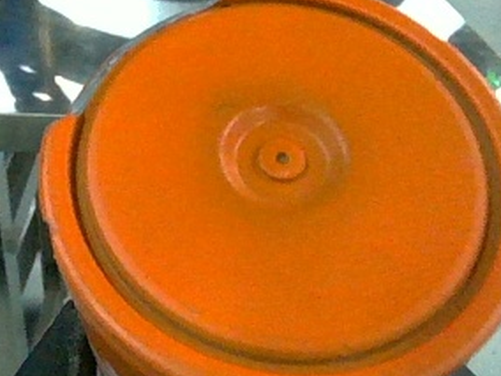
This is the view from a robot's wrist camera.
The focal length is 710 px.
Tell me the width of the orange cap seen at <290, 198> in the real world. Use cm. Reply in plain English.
The width of the orange cap seen at <290, 198> is 4.1 centimetres.

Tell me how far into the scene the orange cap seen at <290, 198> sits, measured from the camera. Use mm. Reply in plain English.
The orange cap seen at <290, 198> is at a depth of 64 millimetres.

